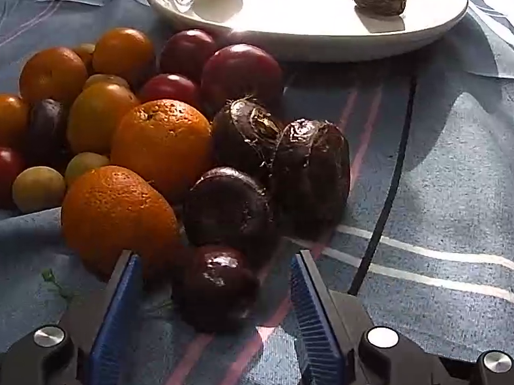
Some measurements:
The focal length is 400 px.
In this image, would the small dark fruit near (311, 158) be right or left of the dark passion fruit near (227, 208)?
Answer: right
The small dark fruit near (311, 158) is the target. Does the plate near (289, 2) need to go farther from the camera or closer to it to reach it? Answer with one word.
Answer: closer
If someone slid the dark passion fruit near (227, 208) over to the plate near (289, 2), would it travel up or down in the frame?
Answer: up
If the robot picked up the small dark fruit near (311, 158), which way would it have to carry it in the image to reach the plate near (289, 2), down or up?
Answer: up
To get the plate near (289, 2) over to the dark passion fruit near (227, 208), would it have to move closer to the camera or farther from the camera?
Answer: closer
